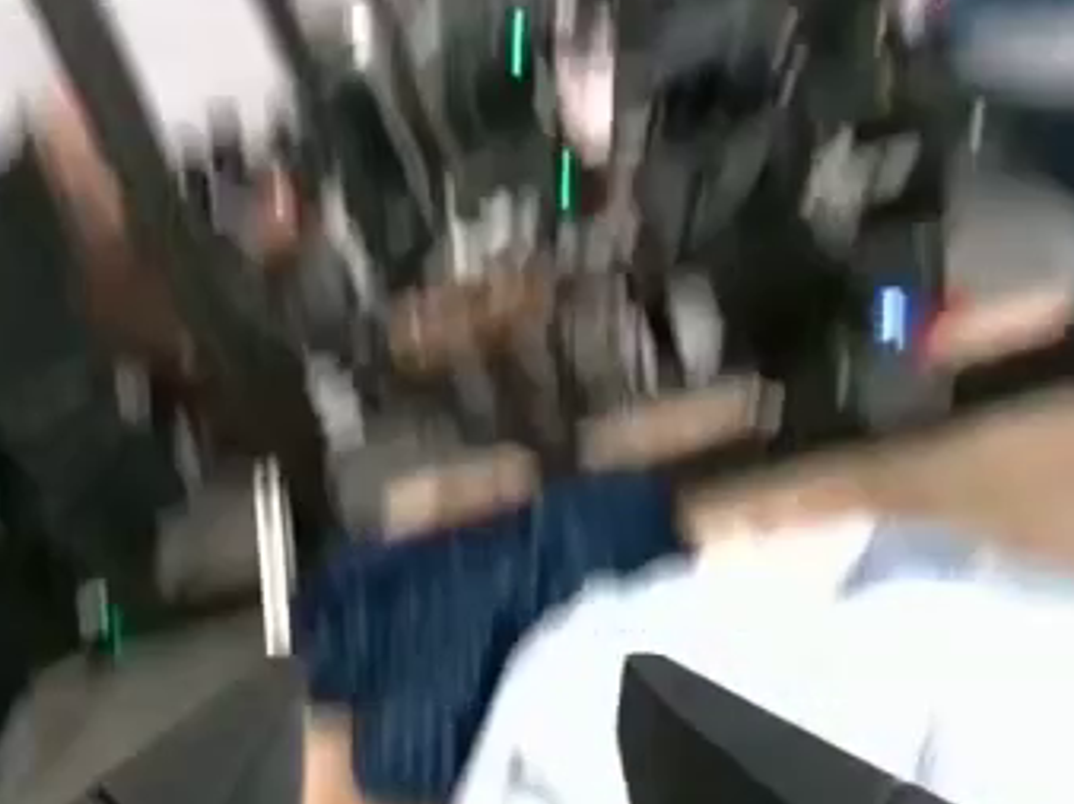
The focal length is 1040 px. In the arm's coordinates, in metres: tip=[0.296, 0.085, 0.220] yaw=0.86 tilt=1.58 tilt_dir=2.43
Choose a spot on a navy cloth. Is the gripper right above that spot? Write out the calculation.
Navy cloth: at (424, 605)
Spot straight below the gripper: below the picture
Gap right in the picture ≈ -0.062 m
Gap up in the picture ≈ 0.410 m
Picture right, in the arm's axes = (cos(yaw), sin(yaw)) = (cos(0.86), sin(0.86)) = (0.652, 0.758)
Picture up, in the arm's axes = (-sin(yaw), cos(yaw)) = (-0.758, 0.652)
Move = gap right × picture right + gap up × picture up = -0.062 × (0.652, 0.758) + 0.410 × (-0.758, 0.652) = (-0.351, 0.220) m
Goal = tip + move = (0.296, 0.085) + (-0.351, 0.220) = (-0.055, 0.305) m
Distance to move = √((-0.351)² + 0.220²) = 0.414 m
Lined up (within 0.02 m)? 0.414 ≥ 0.02, so no
